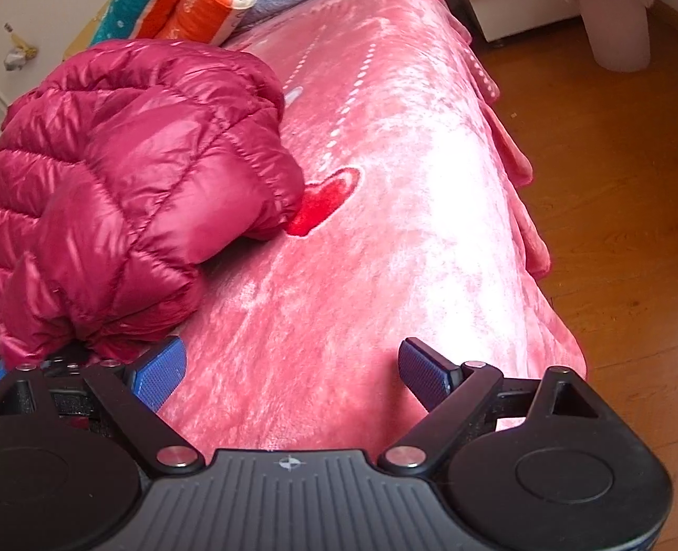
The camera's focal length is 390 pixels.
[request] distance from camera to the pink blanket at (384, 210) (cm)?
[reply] That's 25.8 centimetres.
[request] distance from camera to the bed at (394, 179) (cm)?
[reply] That's 27.4 centimetres.
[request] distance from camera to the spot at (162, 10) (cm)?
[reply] That's 82.9 centimetres.
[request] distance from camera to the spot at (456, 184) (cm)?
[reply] That's 26.9 centimetres.
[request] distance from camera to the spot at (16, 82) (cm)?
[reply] That's 152.2 centimetres.
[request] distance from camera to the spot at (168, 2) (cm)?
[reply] That's 81.2 centimetres.
